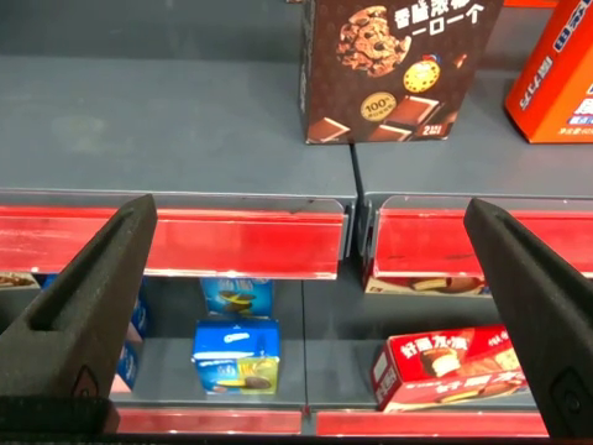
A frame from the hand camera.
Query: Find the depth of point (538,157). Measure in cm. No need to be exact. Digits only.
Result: 25
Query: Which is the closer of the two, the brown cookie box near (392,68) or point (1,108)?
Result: brown cookie box near (392,68)
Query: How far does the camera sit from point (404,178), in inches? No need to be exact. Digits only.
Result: 9
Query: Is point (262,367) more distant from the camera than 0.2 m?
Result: Yes
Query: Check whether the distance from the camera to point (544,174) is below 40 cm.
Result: Yes
